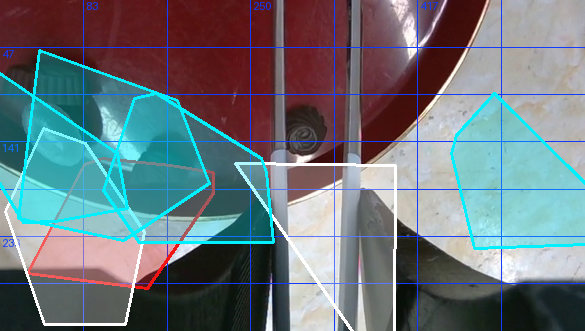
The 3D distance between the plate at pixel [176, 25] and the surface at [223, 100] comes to 4.6 centimeters.
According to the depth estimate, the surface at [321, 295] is 29.1 centimeters from the camera.
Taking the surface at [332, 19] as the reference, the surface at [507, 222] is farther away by 6.6 centimeters.
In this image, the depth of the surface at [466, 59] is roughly 23.7 centimeters.
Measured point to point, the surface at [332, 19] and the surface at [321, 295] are 18.6 centimeters apart.
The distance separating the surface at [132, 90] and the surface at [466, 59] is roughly 19.3 centimeters.
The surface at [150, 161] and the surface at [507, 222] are 24.2 centimeters apart.
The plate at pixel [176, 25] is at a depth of 21.3 centimeters.
